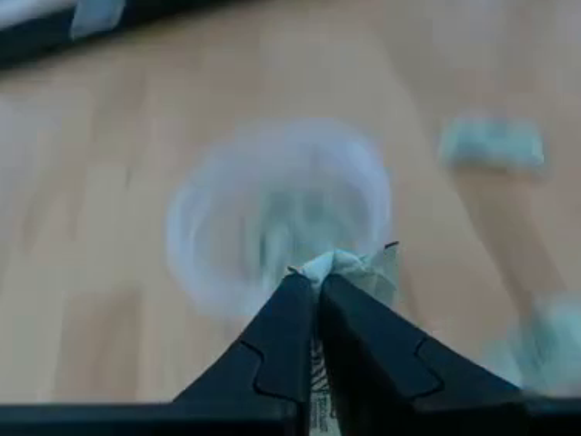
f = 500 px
3D distance between the spot at (248, 309) and the spot at (181, 22): 0.353 metres
3D distance between the spot at (340, 279) and the spot at (550, 246): 0.195 metres
3D distance between the spot at (39, 274) and the spot at (127, 282): 0.065 metres
farther from camera (the spot at (127, 282) vs the spot at (248, 309)): the spot at (127, 282)
the spot at (340, 279) or the spot at (39, 274) farther away: the spot at (39, 274)
